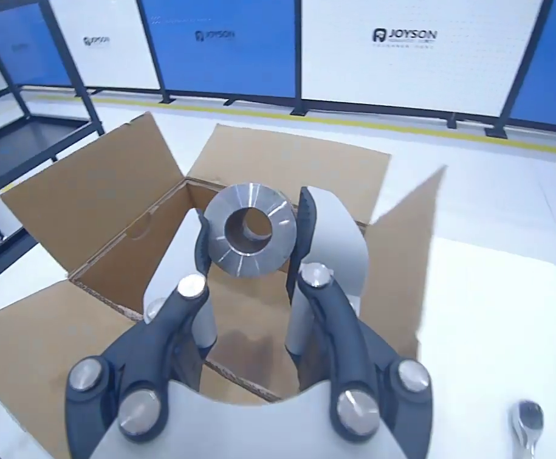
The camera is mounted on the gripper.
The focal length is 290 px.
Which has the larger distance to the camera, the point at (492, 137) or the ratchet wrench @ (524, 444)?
the point at (492, 137)
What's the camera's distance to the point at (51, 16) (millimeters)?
around 639 millimeters
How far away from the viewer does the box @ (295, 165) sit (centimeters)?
around 45.5 centimeters
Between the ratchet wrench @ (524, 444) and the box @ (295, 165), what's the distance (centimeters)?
around 43.2 centimeters
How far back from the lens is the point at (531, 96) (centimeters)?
around 183.0 centimeters
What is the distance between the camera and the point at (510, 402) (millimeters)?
around 393 millimeters
